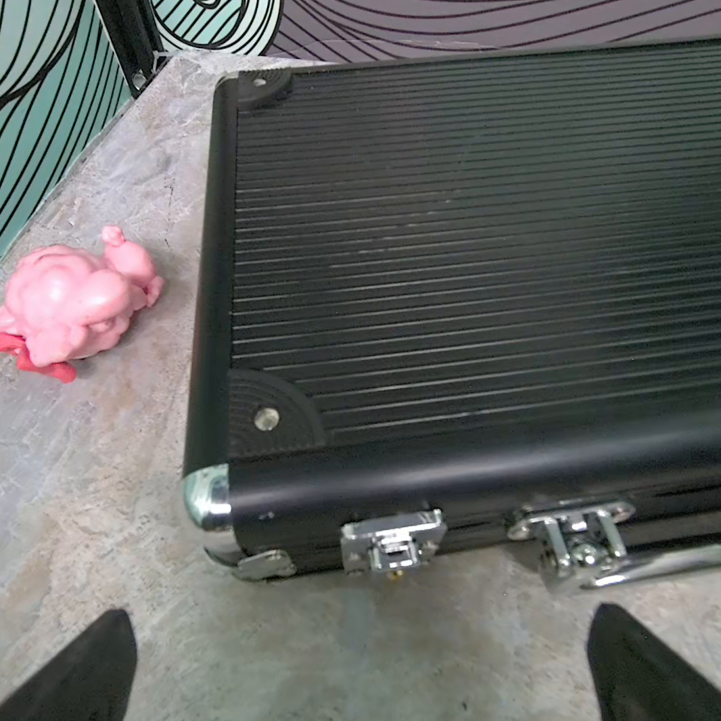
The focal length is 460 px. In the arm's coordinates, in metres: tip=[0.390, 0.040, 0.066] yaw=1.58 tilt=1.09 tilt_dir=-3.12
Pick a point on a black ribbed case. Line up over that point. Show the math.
Black ribbed case: at (650, 274)
Where the gripper would land: (365, 651)
Offset right in the picture ~ 0.095 m
Offset up in the picture ~ 0.092 m
Picture right, in the arm's axes = (cos(yaw), sin(yaw)) = (cos(1.58), sin(1.58)) = (-0.009, 1.000)
Picture up, in the arm's axes = (-sin(yaw), cos(yaw)) = (-1.000, -0.009)
Move = offset right * picture right + offset up * picture up = 0.095 * (-0.009, 1.000) + 0.092 * (-1.000, -0.009) = (-0.093, 0.094) m
New position = tip + move = (0.390, 0.040) + (-0.093, 0.094) = (0.297, 0.134) m
Distance to move = sqrt((-0.093)**2 + 0.094**2) = 0.132 m
Already lined up (within 0.02 m)? 0.132 >= 0.02, so no
